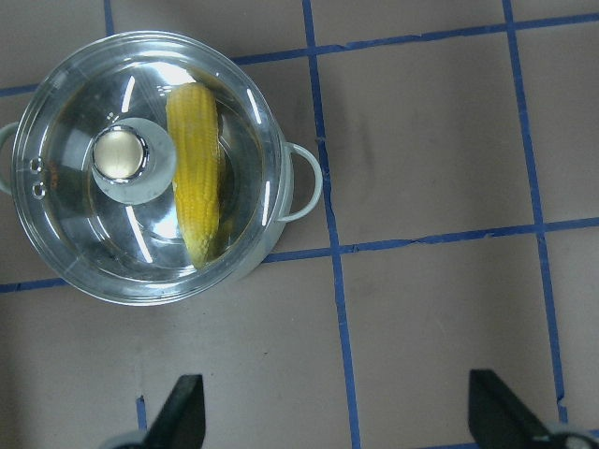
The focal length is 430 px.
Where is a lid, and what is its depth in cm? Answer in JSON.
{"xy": [100, 149], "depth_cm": 31.8}
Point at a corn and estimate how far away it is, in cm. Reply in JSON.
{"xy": [192, 122], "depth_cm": 41.2}
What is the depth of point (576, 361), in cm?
48.8
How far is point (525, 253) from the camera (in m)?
0.49
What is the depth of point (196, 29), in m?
0.52
